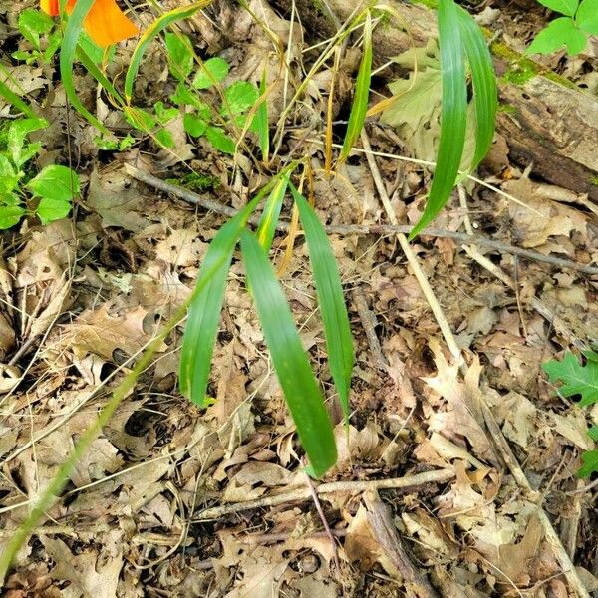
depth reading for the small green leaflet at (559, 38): 0.893 m
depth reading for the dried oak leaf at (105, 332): 0.873 m
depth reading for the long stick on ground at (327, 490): 0.840 m
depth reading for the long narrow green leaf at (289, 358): 0.569 m
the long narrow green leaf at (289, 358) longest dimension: 0.172 m
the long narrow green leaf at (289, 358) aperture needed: 0.021 m
